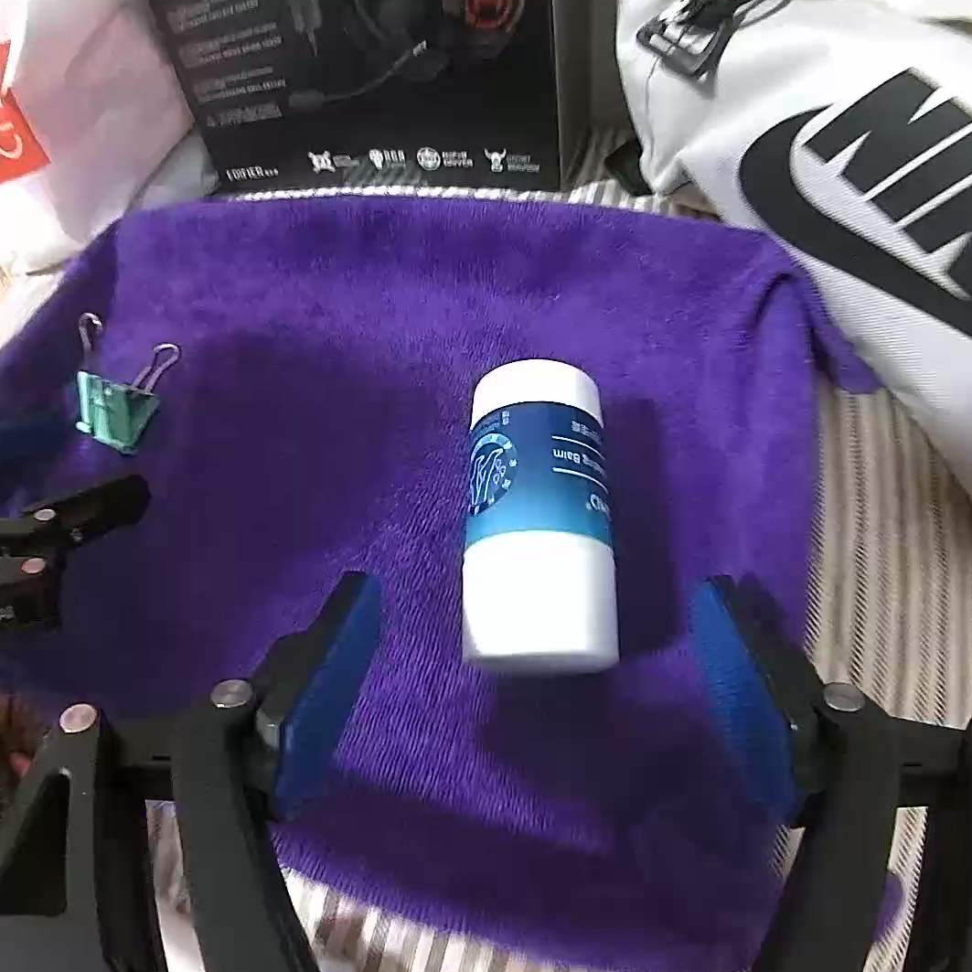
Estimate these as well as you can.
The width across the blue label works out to 1.3 inches.
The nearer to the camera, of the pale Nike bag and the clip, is the pale Nike bag.
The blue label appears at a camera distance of 4.8 inches.
